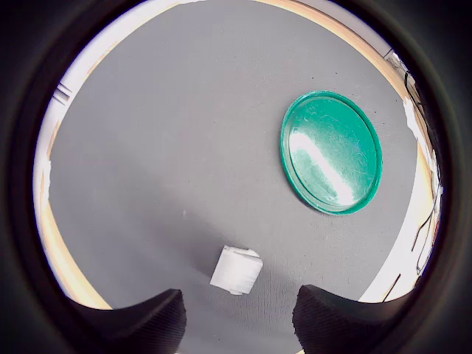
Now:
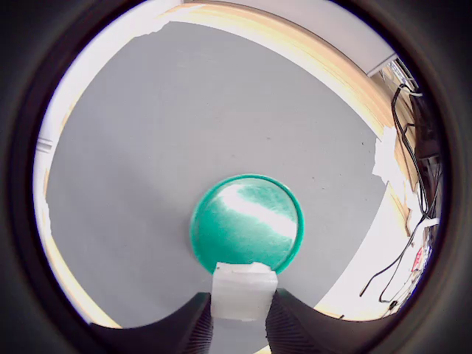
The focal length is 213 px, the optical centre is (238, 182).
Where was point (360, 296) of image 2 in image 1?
[411, 250]
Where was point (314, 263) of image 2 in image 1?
[388, 198]
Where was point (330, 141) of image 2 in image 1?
[376, 90]
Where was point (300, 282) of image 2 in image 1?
[380, 222]
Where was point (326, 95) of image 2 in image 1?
[363, 60]
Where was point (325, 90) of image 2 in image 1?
[361, 57]
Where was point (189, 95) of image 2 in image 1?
[257, 34]
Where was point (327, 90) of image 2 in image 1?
[363, 57]
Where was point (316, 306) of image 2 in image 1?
[387, 259]
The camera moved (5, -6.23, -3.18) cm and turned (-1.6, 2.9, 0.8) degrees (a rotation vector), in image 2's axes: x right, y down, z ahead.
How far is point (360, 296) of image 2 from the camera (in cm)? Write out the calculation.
Same point in image 1: (411, 250)
Lens distortion: too large to triangulate
Estimated depth ≈ 15.8 cm
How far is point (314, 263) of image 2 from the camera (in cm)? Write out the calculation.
Same point in image 1: (388, 198)
Lens distortion: too large to triangulate
Estimated depth ≈ 15.7 cm
